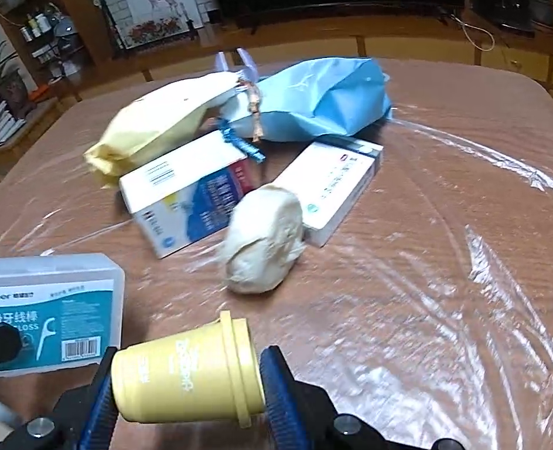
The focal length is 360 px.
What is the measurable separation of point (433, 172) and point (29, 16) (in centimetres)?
256.0

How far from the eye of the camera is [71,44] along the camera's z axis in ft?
5.82

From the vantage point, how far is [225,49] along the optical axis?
1.56 m

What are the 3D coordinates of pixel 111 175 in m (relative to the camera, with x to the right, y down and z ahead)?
(-0.112, -0.037, 0.230)

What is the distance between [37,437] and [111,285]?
0.10 metres

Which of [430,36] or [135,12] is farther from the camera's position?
[135,12]

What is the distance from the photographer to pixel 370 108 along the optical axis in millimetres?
242

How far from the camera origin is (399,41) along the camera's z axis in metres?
1.44

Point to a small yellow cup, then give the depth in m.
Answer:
(191, 375), 0.089 m

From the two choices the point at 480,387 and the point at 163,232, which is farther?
the point at 163,232

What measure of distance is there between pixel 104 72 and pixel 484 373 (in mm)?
2149

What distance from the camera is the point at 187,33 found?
5.716 feet

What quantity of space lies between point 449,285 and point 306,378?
0.311ft

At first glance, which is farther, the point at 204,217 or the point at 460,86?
the point at 460,86

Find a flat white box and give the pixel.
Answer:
[338, 186]

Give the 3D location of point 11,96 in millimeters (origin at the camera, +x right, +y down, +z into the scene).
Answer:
(-1374, -770, 1483)

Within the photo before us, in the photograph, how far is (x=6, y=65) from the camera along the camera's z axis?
5.193ft

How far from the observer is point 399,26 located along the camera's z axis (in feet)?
4.79

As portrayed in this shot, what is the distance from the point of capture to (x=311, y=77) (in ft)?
0.85
